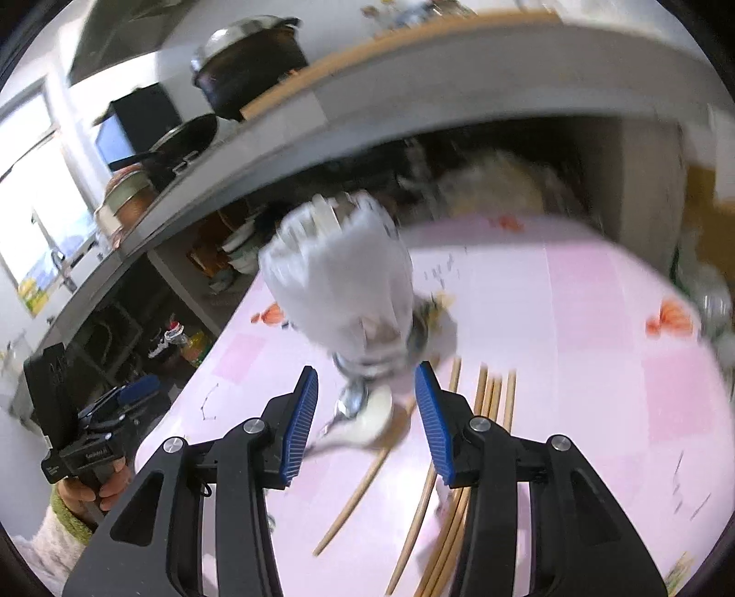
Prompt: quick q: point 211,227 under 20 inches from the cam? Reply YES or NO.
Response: NO

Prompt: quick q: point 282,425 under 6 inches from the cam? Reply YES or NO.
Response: YES

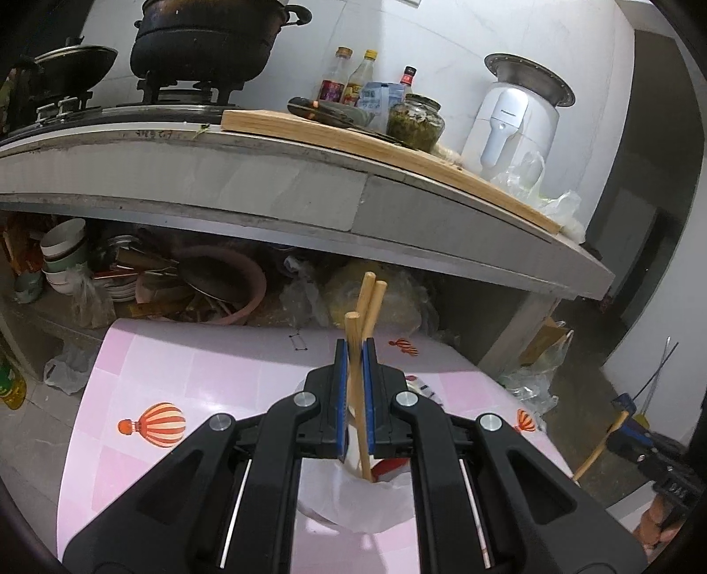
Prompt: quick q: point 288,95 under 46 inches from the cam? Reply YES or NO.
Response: YES

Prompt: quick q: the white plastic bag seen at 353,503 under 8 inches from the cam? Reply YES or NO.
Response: YES

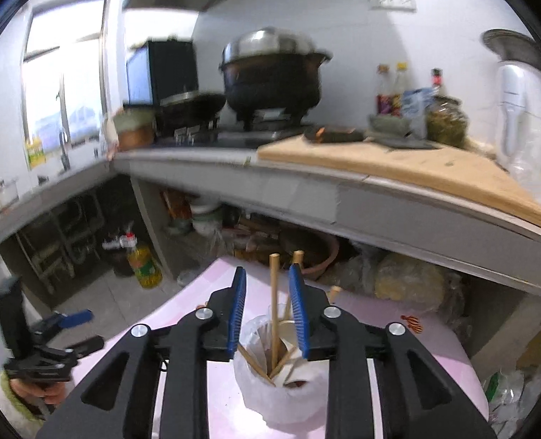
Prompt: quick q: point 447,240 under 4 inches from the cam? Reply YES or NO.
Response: NO

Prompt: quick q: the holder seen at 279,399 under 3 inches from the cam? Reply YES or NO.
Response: NO

